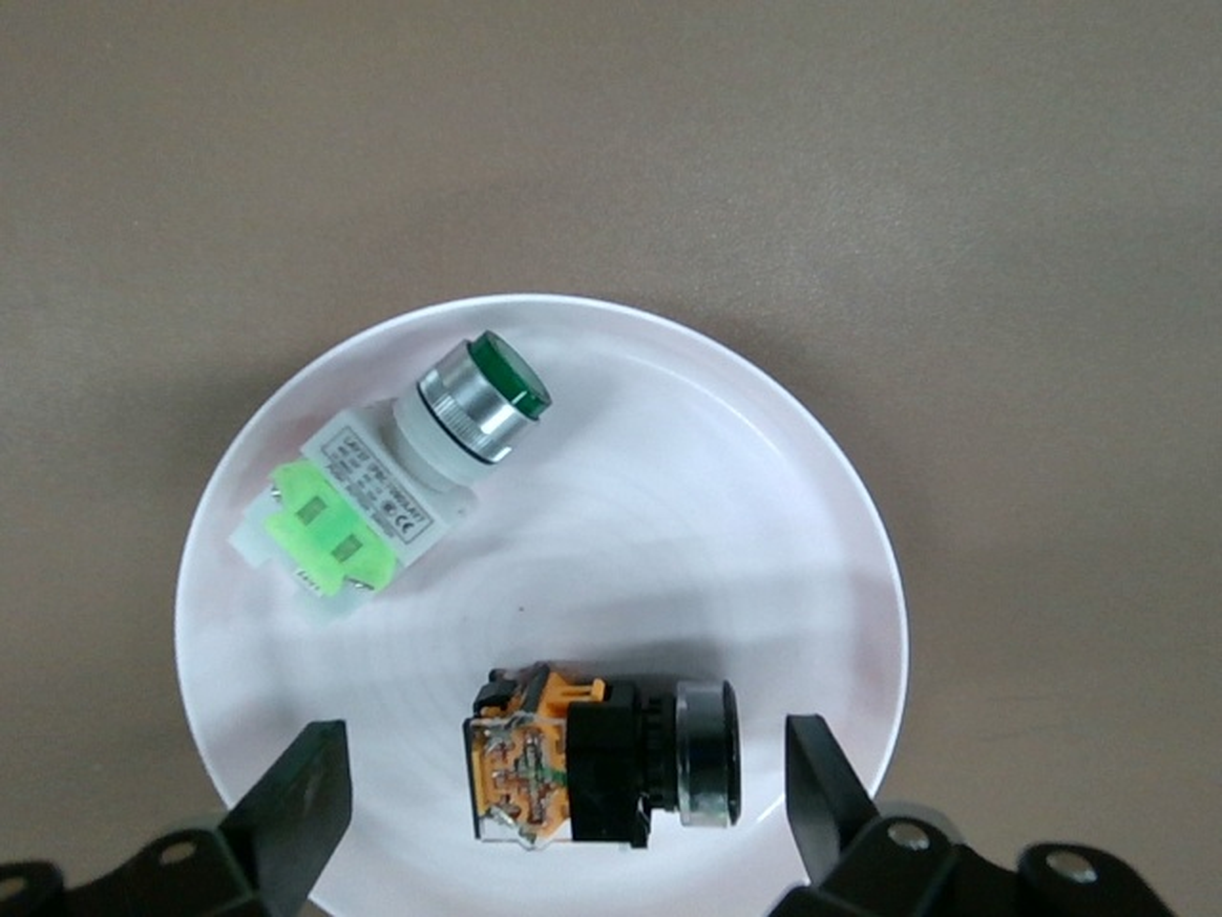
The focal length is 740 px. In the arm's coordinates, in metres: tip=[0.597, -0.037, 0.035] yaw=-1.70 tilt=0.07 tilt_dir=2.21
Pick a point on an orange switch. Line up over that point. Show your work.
Orange switch: at (596, 751)
Going straight down, the gripper lands at: (577, 673)
Offset right in the picture ≈ 0.006 m
Offset up in the picture ≈ -0.012 m
Picture right, in the arm's axes = (cos(yaw), sin(yaw)) = (cos(-1.70), sin(-1.70)) = (-0.129, -0.992)
Picture up, in the arm's axes = (-sin(yaw), cos(yaw)) = (0.992, -0.129)
Move = offset right × picture right + offset up × picture up = 0.006 × (-0.129, -0.992) + (-0.012) × (0.992, -0.129) = (-0.013, -0.004) m
Goal = tip + move = (0.597, -0.037) + (-0.013, -0.004) = (0.584, -0.041) m
Length of the move = √((-0.013)² + (-0.004)²) = 0.014 m
Lined up before the move (within 0.02 m)? 0.014 < 0.02, so yes
